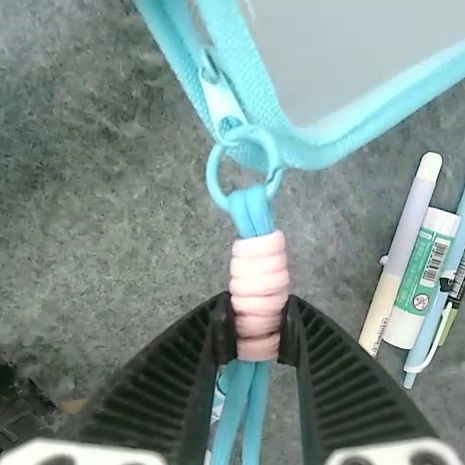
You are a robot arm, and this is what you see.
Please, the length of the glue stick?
Approx. 8.1 centimeters.

